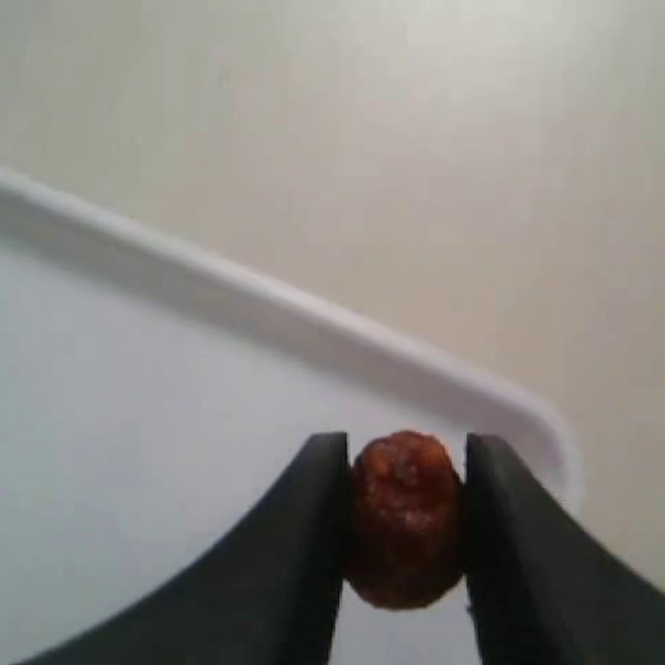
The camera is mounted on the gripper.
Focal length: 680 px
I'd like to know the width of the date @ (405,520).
Approximately 1.8 cm

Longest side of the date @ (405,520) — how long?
Approximately 2.7 cm

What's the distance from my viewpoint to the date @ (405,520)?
Approximately 10.3 cm

